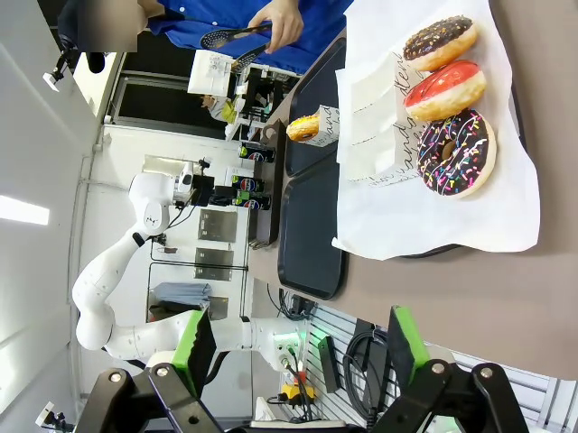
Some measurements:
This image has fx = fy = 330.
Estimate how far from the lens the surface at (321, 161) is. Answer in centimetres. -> 68.7
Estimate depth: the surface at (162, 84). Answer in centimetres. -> 396.0
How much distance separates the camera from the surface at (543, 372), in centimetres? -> 19.3
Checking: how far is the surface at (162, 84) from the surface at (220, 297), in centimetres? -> 297.9
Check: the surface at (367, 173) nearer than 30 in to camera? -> Yes
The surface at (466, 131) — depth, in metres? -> 0.265
